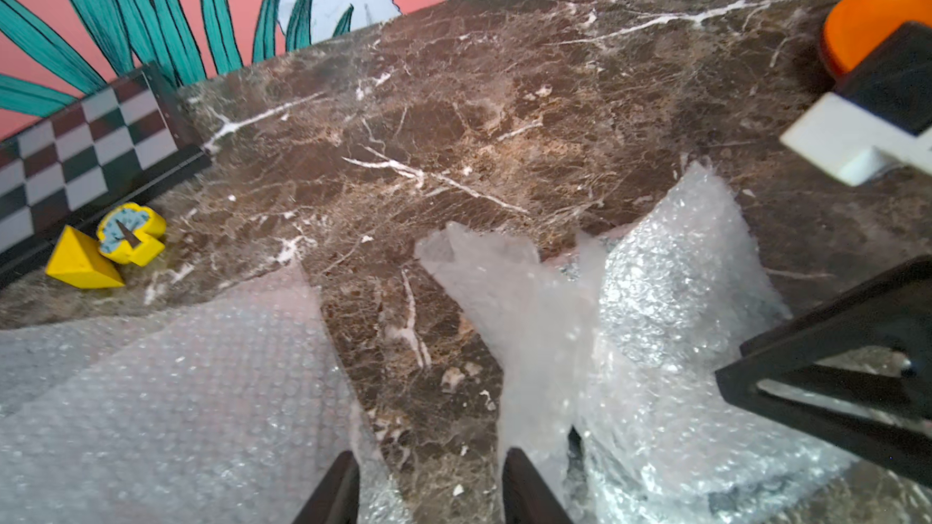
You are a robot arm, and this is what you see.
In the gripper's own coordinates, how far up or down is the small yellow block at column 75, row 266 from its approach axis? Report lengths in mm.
It's 37 millimetres down.
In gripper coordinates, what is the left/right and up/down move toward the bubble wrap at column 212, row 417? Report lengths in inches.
Move the gripper 5.7 inches to the left and 4.2 inches down.
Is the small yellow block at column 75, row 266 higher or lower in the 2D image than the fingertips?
The small yellow block at column 75, row 266 is higher in the 2D image.
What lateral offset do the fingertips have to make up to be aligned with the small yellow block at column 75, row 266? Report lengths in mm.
Should be 273 millimetres to the left.
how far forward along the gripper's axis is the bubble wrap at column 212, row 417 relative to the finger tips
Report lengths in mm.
109 millimetres forward.
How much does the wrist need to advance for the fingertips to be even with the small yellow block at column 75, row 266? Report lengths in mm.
183 millimetres in the pointing direction.
